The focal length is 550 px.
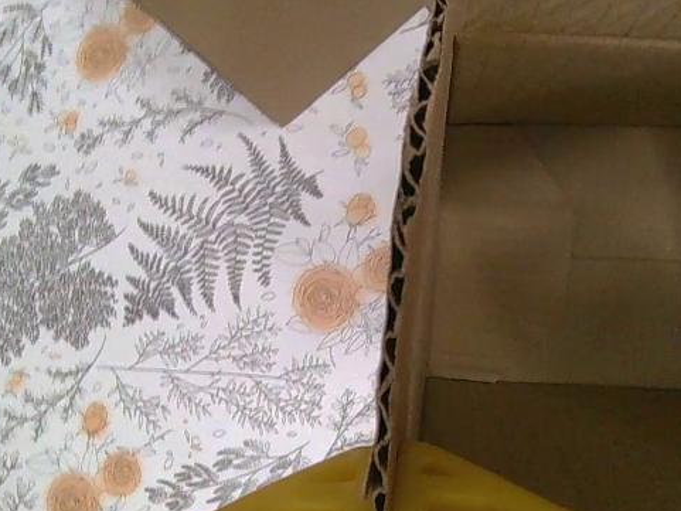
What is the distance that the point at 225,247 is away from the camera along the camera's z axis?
35.7 centimetres

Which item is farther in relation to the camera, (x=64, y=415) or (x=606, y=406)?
(x=64, y=415)

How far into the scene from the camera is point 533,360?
27.2cm

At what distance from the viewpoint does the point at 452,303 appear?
27.5 centimetres

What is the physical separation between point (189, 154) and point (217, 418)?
17.1 cm

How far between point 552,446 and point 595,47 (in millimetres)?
144

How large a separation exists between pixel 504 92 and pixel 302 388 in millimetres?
207

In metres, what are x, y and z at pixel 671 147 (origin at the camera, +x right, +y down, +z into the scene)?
(0.160, -0.052, 0.257)

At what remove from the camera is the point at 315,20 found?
0.900ft

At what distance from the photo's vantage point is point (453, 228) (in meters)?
0.272

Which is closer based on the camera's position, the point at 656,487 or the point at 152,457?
the point at 656,487

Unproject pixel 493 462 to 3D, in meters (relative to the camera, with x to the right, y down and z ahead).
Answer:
(0.054, 0.074, 0.191)

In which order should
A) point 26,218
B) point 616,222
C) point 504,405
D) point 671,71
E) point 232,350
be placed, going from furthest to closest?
point 26,218, point 232,350, point 616,222, point 504,405, point 671,71

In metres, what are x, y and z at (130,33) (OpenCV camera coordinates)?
(-0.146, -0.155, 0.396)

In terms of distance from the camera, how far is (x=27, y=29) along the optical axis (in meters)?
0.422

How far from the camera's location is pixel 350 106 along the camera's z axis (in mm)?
346

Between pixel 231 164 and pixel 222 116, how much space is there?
0.110 ft

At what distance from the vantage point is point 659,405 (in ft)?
0.819

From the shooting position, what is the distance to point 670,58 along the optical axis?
168 millimetres

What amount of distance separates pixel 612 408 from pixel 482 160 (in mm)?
132

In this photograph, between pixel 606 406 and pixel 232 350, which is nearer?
pixel 606 406

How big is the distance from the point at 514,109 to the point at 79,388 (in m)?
0.323

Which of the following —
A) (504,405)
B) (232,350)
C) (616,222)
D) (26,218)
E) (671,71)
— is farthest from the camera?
(26,218)
